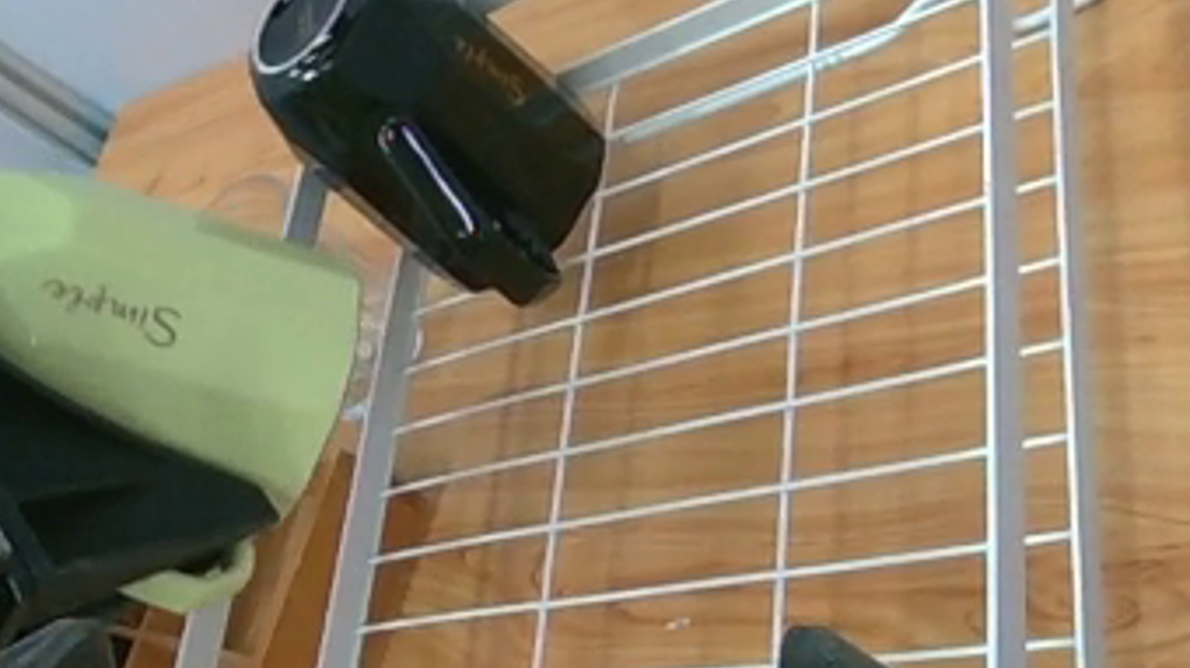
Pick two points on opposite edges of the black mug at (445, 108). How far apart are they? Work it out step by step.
Physical size ≈ 7.5 cm
Edge pixels: (358, 204), (509, 39)
Apparent size = √((509 - 358)² + (204 - 39)²) = 224 px
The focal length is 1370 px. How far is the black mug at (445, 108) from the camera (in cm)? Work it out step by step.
Depth = focal length · physical size / apparent size = 1370 · 7.5 / 224 = 45.9 cm
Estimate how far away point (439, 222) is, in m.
0.444
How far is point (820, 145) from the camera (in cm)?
49.0
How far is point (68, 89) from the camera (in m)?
0.953
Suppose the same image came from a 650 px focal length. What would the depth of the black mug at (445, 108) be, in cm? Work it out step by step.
Depth = focal length · physical size / apparent size = 650 · 7.5 / 224 = 21.8 cm
